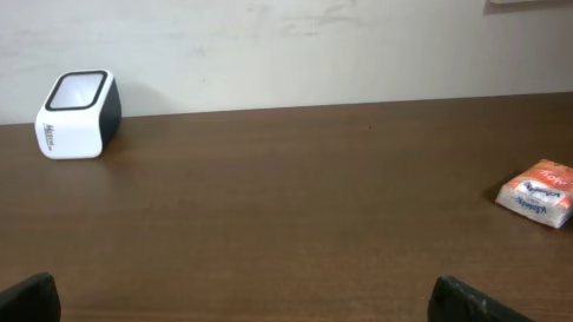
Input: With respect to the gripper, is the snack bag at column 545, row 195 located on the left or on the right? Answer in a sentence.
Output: In this image, the snack bag at column 545, row 195 sits on the gripper's right.
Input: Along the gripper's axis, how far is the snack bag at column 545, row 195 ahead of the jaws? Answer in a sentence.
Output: Only counting the approach direction, the snack bag at column 545, row 195 is forward of the fingertip plane by 226 millimeters.
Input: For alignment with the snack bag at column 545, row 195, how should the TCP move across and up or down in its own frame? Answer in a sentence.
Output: The gripper should go 273 millimeters to the right and 105 millimeters down.
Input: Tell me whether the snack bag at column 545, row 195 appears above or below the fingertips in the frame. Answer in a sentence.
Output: In the frame, the snack bag at column 545, row 195 is above the fingertips.
